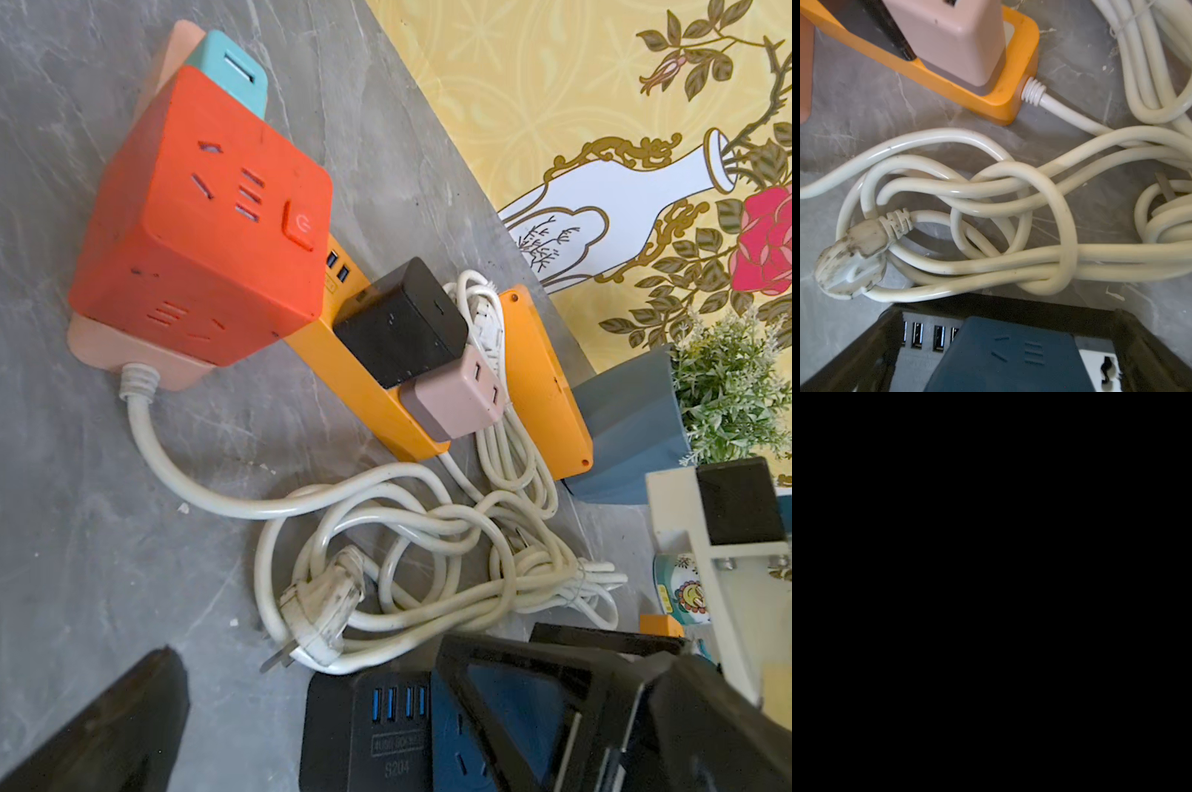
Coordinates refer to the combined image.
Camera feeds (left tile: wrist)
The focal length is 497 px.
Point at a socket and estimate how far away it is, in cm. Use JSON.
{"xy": [367, 744], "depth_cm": 20.5}
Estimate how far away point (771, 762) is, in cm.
6.7
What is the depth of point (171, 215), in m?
0.133
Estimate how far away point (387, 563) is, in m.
0.267
